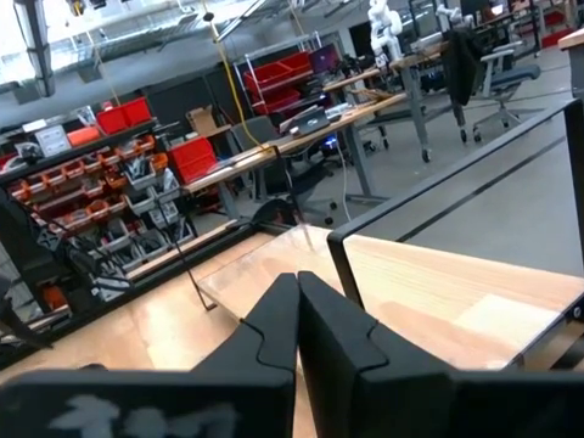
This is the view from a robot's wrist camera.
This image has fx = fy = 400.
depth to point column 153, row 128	7 ft
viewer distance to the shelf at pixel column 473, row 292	1 ft
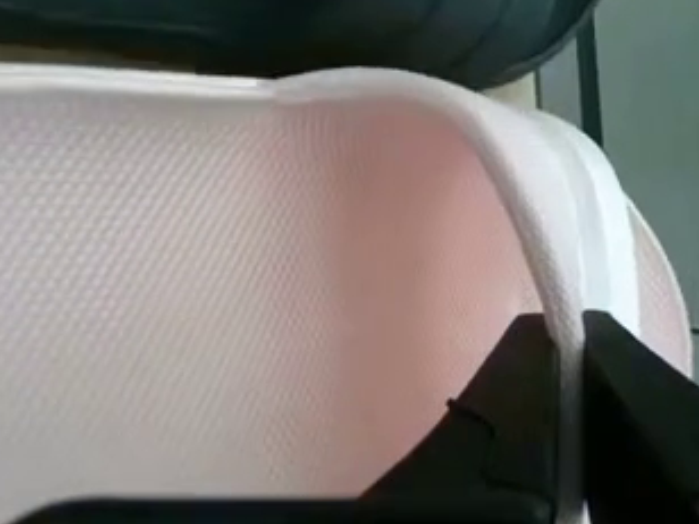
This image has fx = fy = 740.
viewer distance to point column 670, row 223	6 ft
